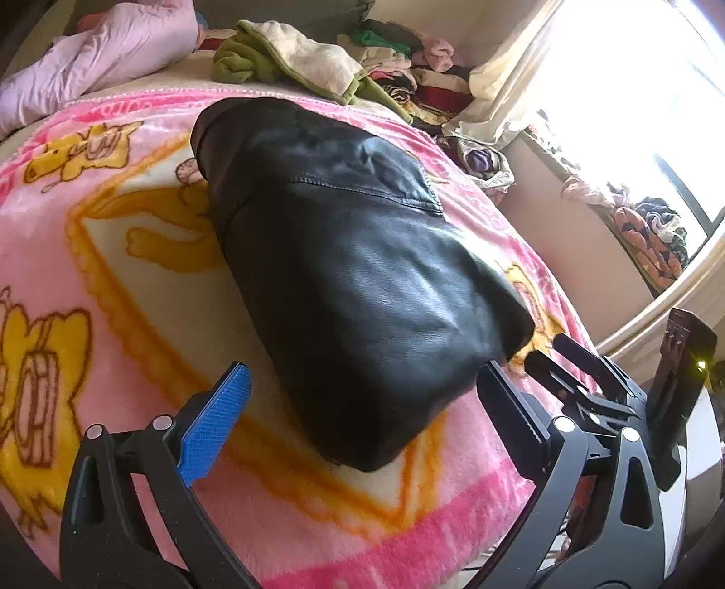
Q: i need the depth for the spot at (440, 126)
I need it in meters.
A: 1.453
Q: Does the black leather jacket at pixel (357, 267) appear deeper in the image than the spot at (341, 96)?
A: No
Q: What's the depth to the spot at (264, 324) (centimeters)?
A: 14.7
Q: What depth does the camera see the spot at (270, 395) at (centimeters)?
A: 16.5
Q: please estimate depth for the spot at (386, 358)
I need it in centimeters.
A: 12.4
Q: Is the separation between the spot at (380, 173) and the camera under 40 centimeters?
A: Yes
